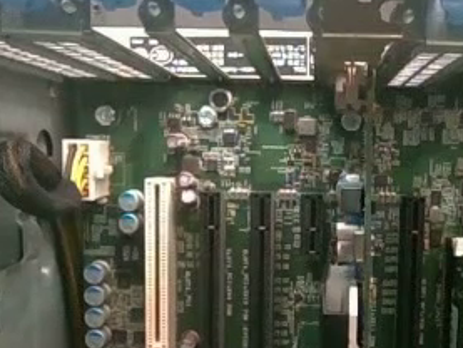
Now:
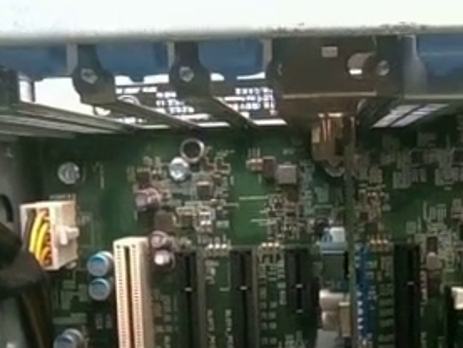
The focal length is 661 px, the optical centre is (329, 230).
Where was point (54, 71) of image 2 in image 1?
[125, 2]
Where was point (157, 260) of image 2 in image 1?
[184, 198]
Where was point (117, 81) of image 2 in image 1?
[178, 16]
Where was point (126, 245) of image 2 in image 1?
[156, 182]
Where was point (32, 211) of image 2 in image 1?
[73, 146]
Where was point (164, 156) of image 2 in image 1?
[194, 104]
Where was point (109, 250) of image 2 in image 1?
[139, 187]
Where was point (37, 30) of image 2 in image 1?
out of view
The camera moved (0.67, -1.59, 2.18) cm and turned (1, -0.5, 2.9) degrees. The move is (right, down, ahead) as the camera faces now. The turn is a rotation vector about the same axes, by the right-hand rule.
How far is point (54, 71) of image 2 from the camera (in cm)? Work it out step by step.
Same point in image 1: (125, 2)
Lens distortion: small
Without the rotation = (125, 2) rotated by (-1, 0.5, -2.9) degrees = (122, 26)
Disparity in x = 122 − 54 = 68 px
Pixels from centre = 122 − 329 = -207 px
Depth = (focal length × move right − pixels from centre × move ahead) / disparity = (661 × 0.67 − (-207) × 2.18) / 68 = (442.87 − (-451.26)) / 68 = 894.13 / 68 = 13.1 cm
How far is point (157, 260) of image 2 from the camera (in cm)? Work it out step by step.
Same point in image 1: (184, 198)
Lens distortion: small
Without the rotation = (184, 198) rotated by (-1, 0.5, -2.9) degrees = (189, 217)
Disparity in y = 217 − 260 = -43 px
Pixels from centre = 217 − 230 = -13 px
Depth = (focal length × move down − pixels from centre × move ahead) / disparity = (661 × (-1.59) − (-13) × 2.18) / (-43) = (-1050.99 − (-28.34)) / (-43) = -1022.65 / (-43) = 23.8 cm
